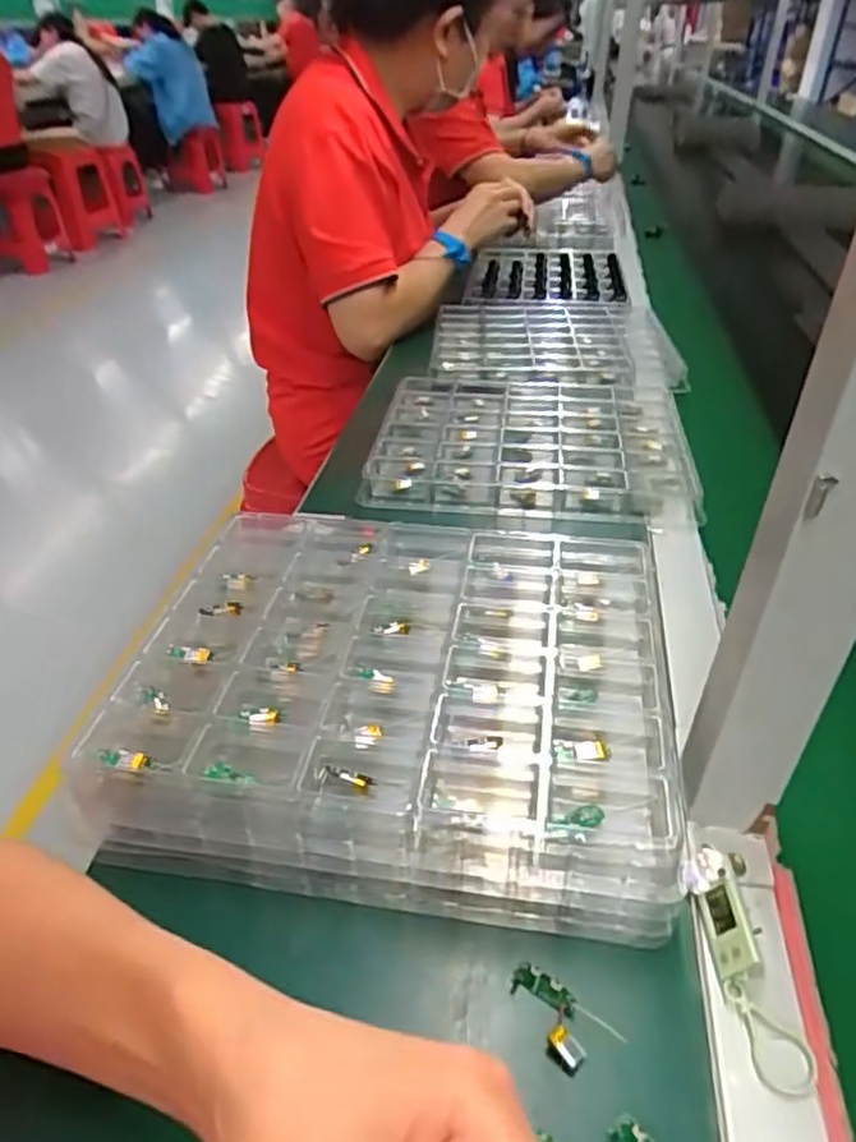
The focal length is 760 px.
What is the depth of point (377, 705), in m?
0.427
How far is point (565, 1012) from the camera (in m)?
0.317
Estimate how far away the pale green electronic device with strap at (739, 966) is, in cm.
34.2
